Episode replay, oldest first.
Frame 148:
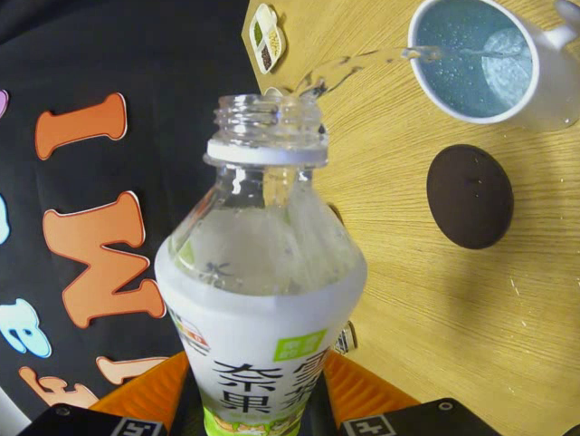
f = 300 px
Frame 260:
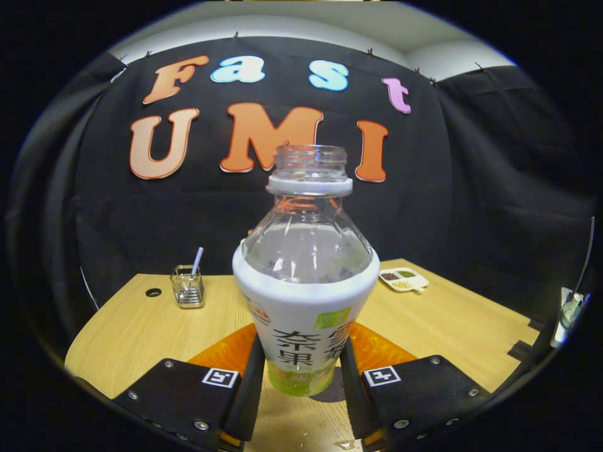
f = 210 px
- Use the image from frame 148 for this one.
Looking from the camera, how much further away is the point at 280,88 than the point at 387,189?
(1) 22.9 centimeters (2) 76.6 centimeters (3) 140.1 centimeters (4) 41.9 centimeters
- 1
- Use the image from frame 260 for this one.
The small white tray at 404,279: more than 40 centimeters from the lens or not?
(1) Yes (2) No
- 1
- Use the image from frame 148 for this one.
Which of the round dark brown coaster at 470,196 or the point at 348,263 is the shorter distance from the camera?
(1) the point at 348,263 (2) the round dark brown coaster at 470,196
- 1
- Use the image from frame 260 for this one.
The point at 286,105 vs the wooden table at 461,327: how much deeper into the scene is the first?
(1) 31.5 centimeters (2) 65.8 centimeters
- 1
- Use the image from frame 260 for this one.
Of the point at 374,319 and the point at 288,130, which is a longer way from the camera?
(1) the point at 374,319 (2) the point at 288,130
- 2
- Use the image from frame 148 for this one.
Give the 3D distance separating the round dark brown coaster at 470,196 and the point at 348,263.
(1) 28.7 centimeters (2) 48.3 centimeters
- 1
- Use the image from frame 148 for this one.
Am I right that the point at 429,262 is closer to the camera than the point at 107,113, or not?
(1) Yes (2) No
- 1
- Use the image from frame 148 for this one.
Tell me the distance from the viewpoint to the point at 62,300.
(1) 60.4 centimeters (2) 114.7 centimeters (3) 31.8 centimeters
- 1
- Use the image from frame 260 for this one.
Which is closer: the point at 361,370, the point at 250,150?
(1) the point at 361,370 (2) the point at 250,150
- 1
